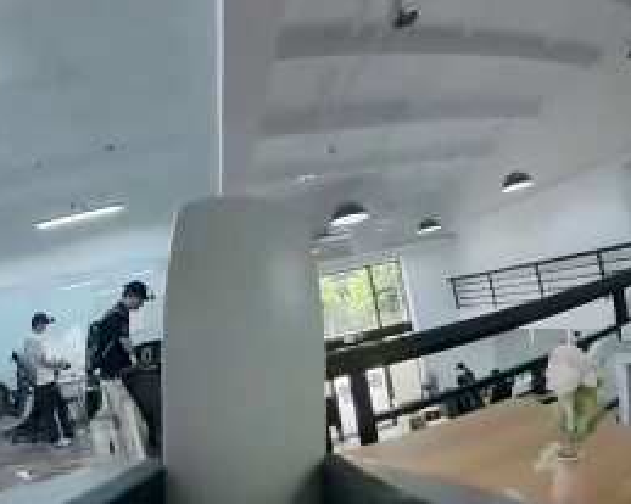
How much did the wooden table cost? Can't tell from the photo.
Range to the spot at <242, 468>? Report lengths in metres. 0.09
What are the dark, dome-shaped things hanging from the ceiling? They are pendant lamps.
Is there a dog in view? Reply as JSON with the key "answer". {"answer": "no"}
